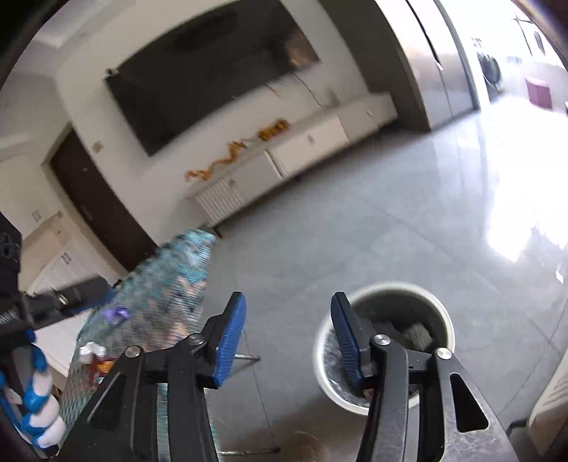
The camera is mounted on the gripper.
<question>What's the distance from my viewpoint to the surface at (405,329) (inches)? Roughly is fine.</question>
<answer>15 in</answer>
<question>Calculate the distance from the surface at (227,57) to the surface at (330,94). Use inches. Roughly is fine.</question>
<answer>36 in</answer>
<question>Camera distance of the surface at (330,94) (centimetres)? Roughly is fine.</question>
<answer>157 cm</answer>
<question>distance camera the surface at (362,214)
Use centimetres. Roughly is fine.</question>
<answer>103 cm</answer>
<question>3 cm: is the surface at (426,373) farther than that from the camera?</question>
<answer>yes</answer>
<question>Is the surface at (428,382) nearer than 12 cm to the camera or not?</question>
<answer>yes</answer>
